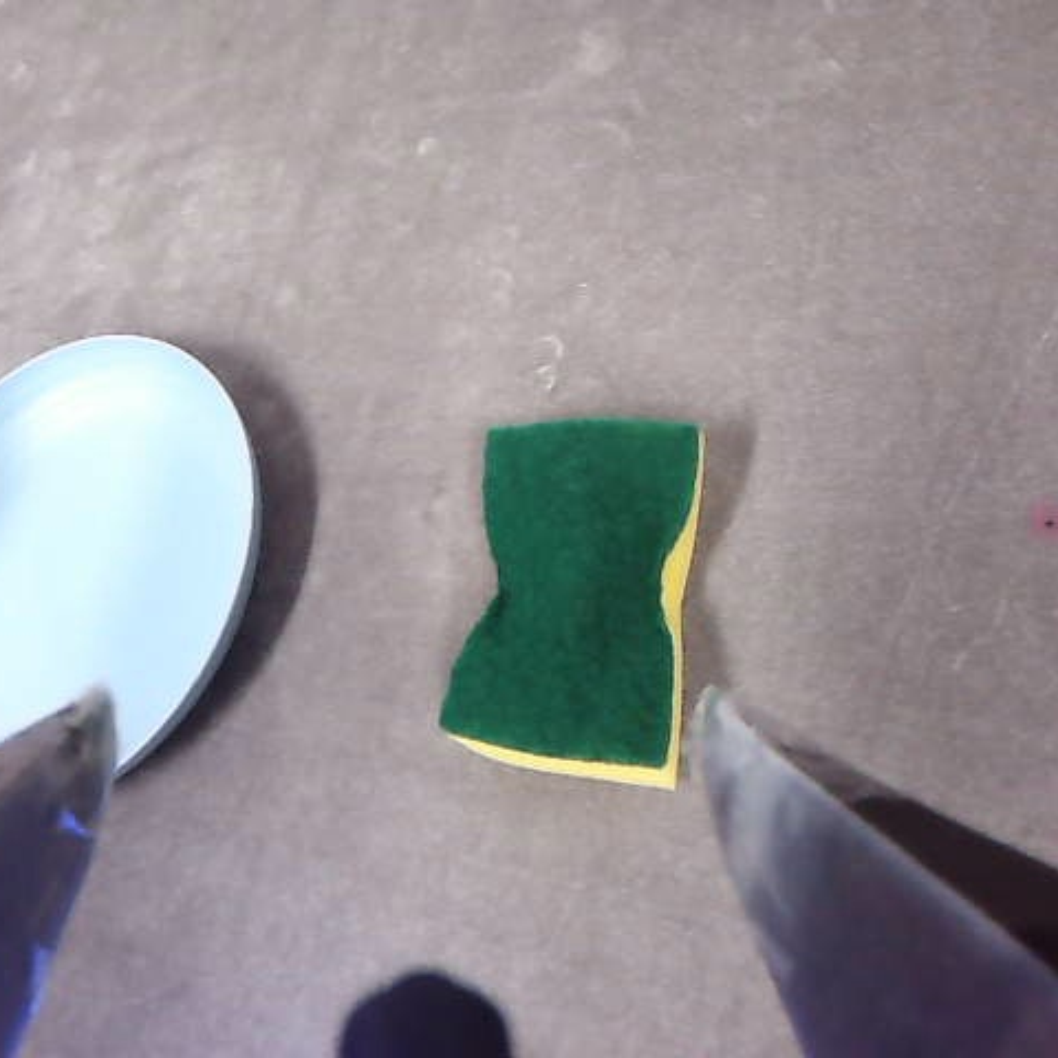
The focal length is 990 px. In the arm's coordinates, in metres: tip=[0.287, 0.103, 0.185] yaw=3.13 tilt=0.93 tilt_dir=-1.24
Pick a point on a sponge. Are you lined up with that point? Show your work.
Sponge: pixel (580, 598)
Going straight down, the gripper lands at: (663, 893)
Gap right in the image ≈ -0.007 m
Gap up in the image ≈ 0.074 m
Image right, in the arm's axes = (cos(yaw), sin(yaw)) = (cos(3.13), sin(3.13)) = (-1.000, 0.012)
Image up, in the arm's axes = (-sin(yaw), cos(yaw)) = (-0.012, -1.000)
Move = gap right × image right + gap up × image up = -0.007 × (-1.000, 0.012) + 0.074 × (-0.012, -1.000) = (0.006, -0.074) m
Goal = tip + move = (0.287, 0.103) + (0.006, -0.074) = (0.293, 0.029) m
Length of the move = √(0.006² + (-0.074)²) = 0.074 m
Lined up (within 0.02 m)? 0.074 ≥ 0.02, so no
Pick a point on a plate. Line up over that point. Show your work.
Plate: pixel (65, 558)
Going straight down, the gripper lands at: (663, 893)
Gap right in the image ≈ -0.231 m
Gap up in the image ≈ 0.142 m
Image right, in the arm's axes = (cos(yaw), sin(yaw)) = (cos(3.13), sin(3.13)) = (-1.000, 0.012)
Image up, in the arm's axes = (-sin(yaw), cos(yaw)) = (-0.012, -1.000)
Move = gap right × image right + gap up × image up = -0.231 × (-1.000, 0.012) + 0.142 × (-0.012, -1.000) = (0.229, -0.145) m
Goal = tip + move = (0.287, 0.103) + (0.229, -0.145) = (0.516, -0.042) m
Length of the move = √(0.229² + (-0.145)²) = 0.271 m
Lined up already (within 0.02 m)? 0.271 ≥ 0.02, so no
